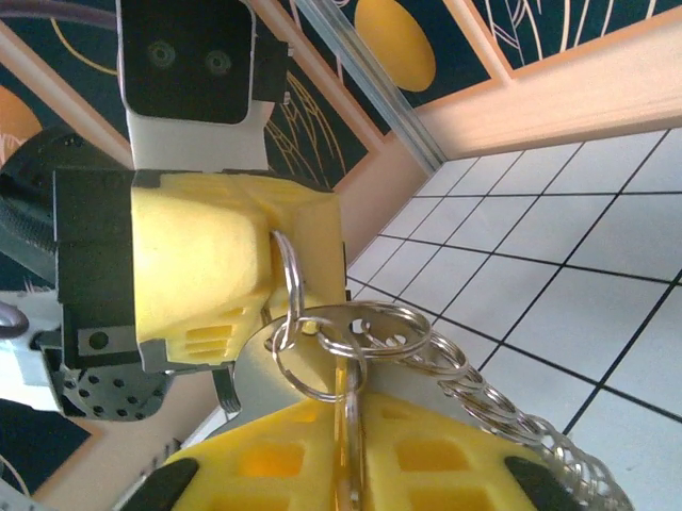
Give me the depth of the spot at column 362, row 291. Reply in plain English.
Looking through the camera, the spot at column 362, row 291 is about 26.0 inches away.

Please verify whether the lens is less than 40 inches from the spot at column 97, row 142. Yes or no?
Yes.

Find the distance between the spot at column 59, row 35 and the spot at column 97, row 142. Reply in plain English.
distance from the spot at column 59, row 35 to the spot at column 97, row 142 is roughly 6.1 inches

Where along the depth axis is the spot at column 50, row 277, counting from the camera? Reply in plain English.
The spot at column 50, row 277 appears at a camera distance of 8.6 inches.

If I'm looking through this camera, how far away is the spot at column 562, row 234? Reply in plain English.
The estimated depth of the spot at column 562, row 234 from the camera is 17.3 inches.

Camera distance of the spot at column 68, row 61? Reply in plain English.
The depth of the spot at column 68, row 61 is 24.6 inches.

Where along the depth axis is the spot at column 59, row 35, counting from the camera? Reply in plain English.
In this image, the depth of the spot at column 59, row 35 is roughly 24.3 inches.

